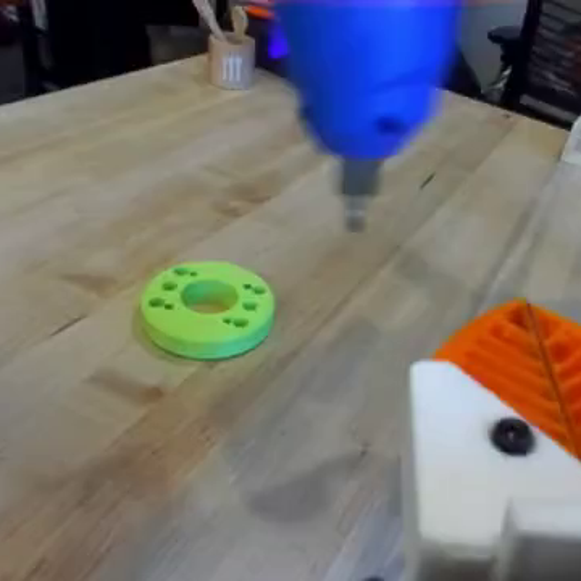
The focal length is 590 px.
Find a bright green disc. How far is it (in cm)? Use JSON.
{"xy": [207, 300], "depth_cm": 43.1}
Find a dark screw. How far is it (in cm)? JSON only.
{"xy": [510, 430], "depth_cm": 11.5}
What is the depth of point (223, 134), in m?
0.675
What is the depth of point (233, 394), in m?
0.373
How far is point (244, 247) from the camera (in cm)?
50.5
